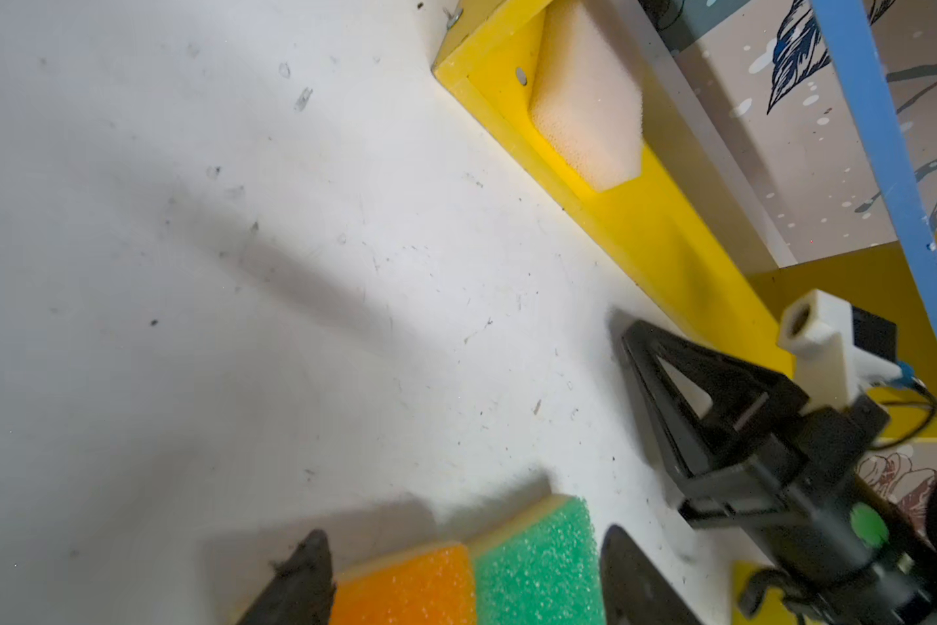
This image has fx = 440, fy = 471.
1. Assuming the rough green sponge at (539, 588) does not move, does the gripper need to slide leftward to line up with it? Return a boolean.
False
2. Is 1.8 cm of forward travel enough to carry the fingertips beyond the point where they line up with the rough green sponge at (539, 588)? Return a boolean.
False
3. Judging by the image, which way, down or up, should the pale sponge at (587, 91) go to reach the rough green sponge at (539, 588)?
down
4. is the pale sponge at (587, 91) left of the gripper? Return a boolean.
False
